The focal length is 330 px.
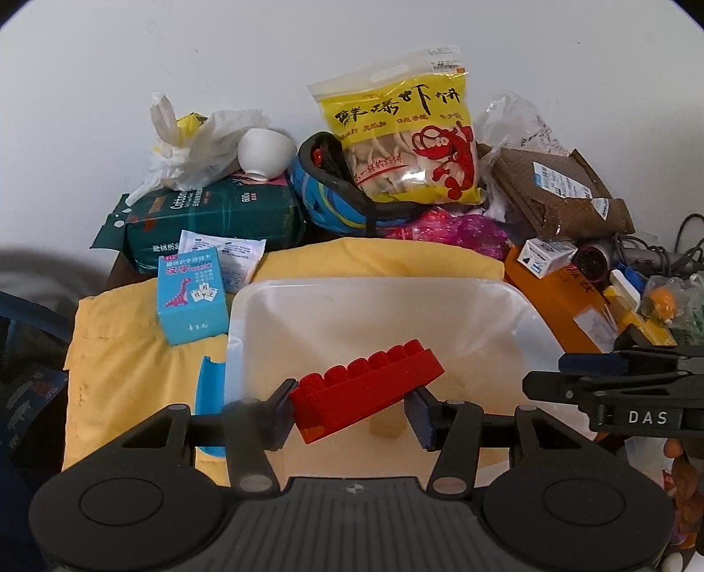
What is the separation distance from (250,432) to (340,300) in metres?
0.200

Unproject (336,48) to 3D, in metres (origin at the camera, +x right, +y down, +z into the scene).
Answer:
(-0.026, -0.446, 0.417)

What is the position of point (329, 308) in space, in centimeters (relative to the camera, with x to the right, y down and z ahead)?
(-1.9, -0.4, 27.9)

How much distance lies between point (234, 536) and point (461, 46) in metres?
0.670

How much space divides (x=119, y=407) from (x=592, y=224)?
2.218ft

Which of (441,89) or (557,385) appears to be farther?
(441,89)

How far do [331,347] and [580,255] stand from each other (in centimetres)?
45.0

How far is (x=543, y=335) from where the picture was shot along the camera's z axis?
0.265 metres

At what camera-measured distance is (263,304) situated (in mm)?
254

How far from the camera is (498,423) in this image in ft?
0.295

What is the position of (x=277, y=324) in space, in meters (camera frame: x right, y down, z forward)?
(-0.063, 0.010, 0.273)

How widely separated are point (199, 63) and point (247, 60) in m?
0.083

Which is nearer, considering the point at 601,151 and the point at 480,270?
the point at 480,270

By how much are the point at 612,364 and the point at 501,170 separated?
37.6 centimetres

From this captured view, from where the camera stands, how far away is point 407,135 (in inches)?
17.96

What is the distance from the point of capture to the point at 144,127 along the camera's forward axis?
433 millimetres

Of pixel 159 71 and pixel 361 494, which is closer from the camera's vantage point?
pixel 361 494

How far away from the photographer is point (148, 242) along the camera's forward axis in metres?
0.408

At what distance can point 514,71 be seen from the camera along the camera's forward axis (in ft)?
1.467

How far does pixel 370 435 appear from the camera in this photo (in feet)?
1.011

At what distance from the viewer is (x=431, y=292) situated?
11.49 inches

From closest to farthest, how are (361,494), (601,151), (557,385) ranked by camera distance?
(361,494) < (557,385) < (601,151)

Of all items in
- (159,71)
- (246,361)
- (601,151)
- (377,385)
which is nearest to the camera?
(377,385)
